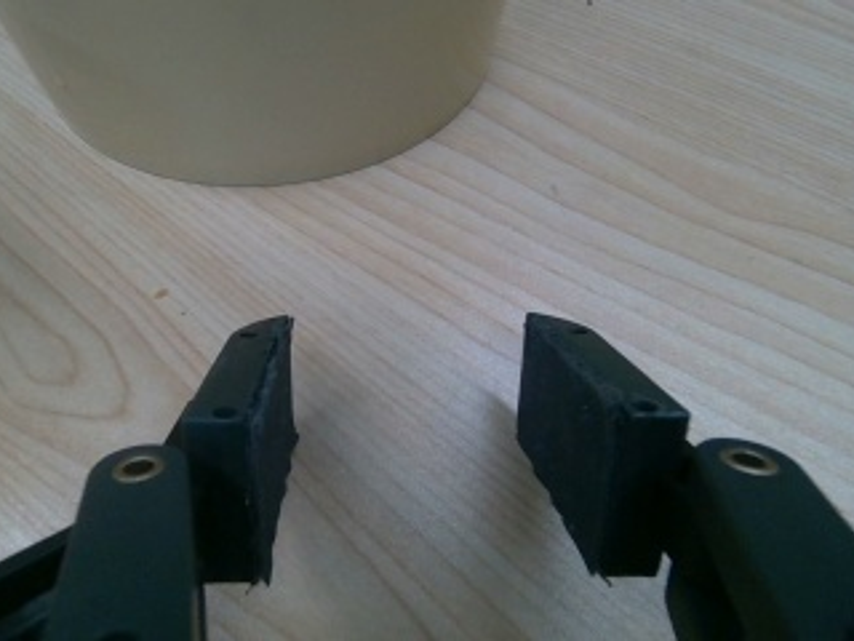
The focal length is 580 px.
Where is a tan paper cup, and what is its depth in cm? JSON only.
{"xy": [228, 92], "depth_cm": 11.9}
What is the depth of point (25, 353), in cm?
11.9
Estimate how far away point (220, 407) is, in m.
0.066
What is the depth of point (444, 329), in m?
0.122
